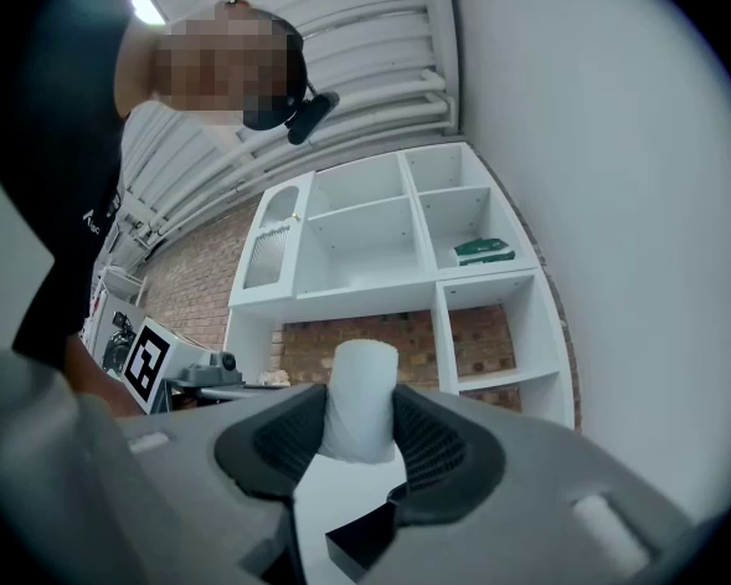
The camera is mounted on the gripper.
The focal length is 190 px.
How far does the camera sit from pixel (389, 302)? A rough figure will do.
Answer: Roughly 61 centimetres.
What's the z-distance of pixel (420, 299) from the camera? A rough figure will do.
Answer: Its depth is about 60 centimetres.
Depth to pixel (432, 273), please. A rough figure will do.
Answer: Looks like 49 centimetres.
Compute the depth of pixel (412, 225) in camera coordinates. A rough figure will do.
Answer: Roughly 71 centimetres.
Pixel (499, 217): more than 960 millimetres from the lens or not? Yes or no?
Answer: No.
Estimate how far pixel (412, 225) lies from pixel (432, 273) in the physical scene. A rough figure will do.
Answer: 31 centimetres or so.
